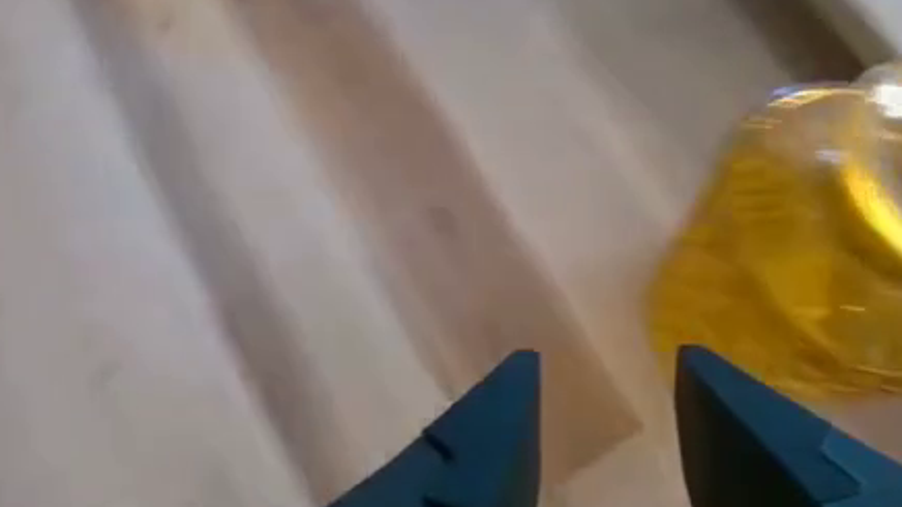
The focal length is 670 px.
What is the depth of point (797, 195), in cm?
12.9
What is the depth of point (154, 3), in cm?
21.8
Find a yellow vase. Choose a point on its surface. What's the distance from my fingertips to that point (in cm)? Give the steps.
Where the fingertips would meet: pixel (609, 377), depth: about 10.9 cm
Yellow vase: pixel (861, 251), depth: about 12.1 cm
Forward = object depth - fingertip depth = 12.1 - 10.9 = 1.2 cm
Right of the fingertips: about 4.7 cm
Down from the fingertips: about -2.1 cm
Total distance = sqrt(forward^2 + right^2 + down^2) = sqrt(1.2^2 + 4.7^2 + (-2.1)^2) = 5.3 cm
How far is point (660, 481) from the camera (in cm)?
19.0
